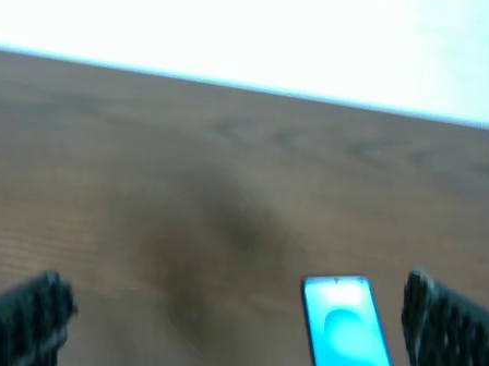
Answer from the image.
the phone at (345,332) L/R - right
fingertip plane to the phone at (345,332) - 17.0 cm
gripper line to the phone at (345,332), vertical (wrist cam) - down 22.4 cm
